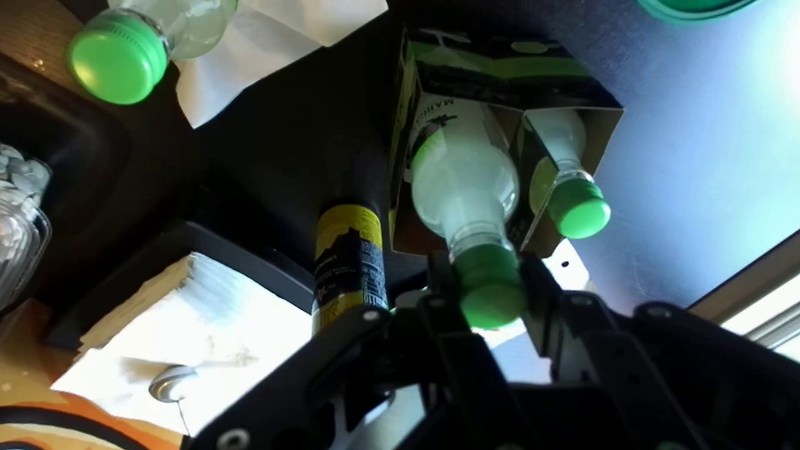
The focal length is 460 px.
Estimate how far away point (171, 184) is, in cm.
38.2
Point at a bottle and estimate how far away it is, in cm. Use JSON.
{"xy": [465, 182], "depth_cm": 18.5}
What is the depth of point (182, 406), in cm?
41.1
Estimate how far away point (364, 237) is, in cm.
37.5
